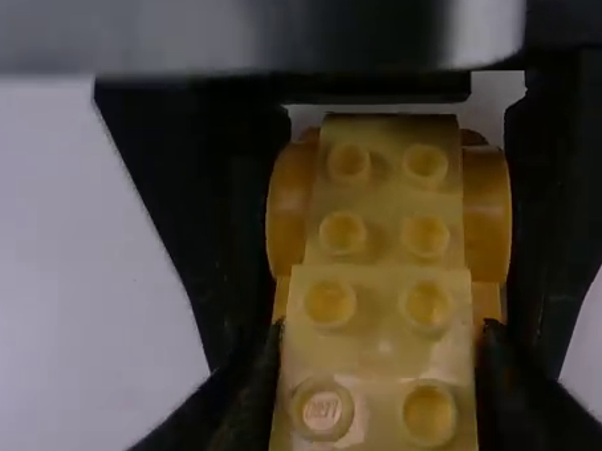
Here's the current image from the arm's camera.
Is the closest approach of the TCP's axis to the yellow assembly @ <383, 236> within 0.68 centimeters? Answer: No
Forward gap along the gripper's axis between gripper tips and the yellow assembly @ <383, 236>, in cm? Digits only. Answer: 1.2
